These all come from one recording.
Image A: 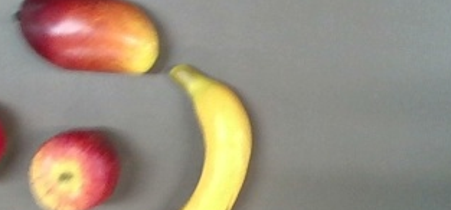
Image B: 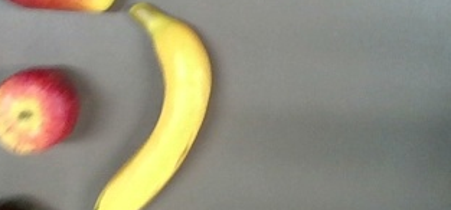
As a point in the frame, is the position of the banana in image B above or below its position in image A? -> above
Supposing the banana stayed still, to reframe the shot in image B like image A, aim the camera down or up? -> up
